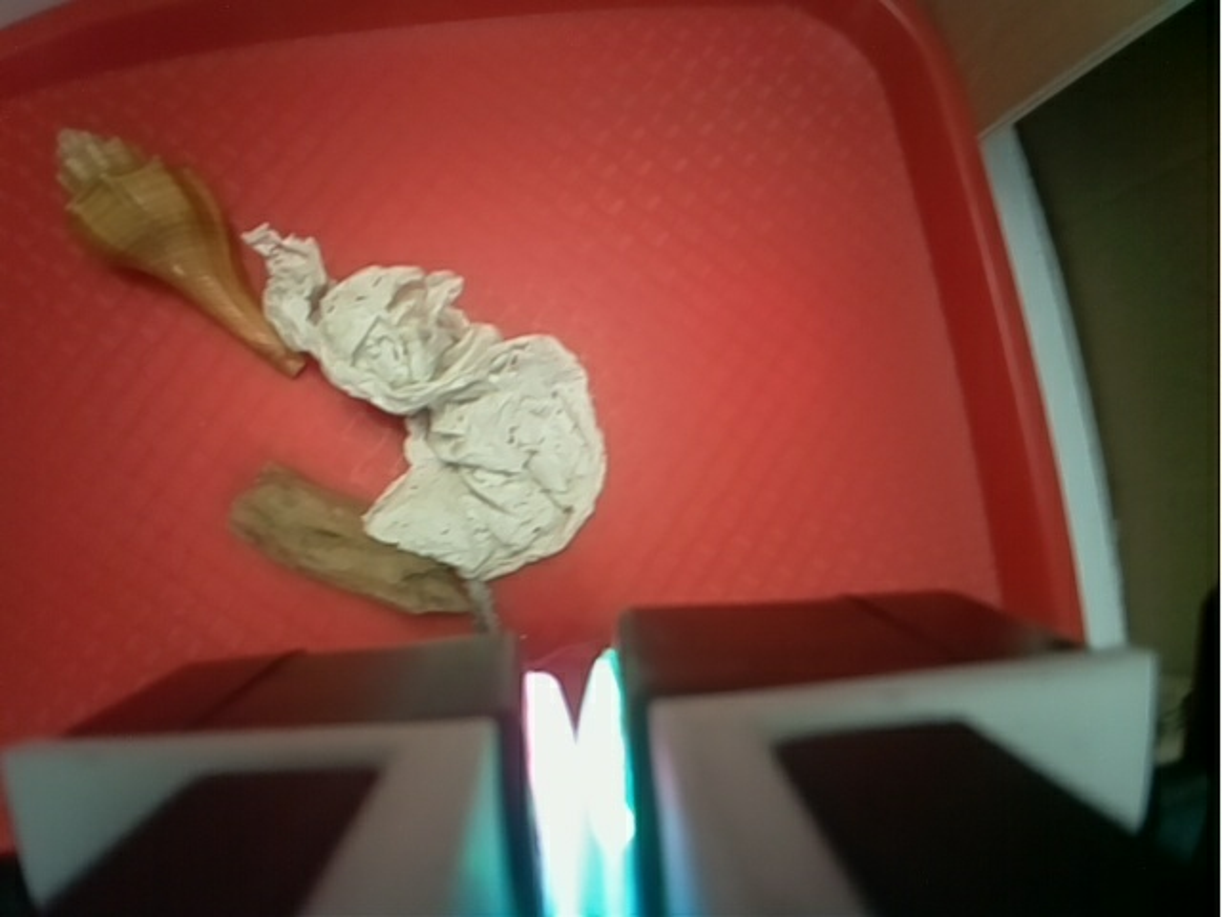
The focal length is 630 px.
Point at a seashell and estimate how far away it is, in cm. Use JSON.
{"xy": [146, 211], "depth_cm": 14.0}
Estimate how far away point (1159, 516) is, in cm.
20.0
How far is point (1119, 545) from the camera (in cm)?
20.8
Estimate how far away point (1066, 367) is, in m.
0.205
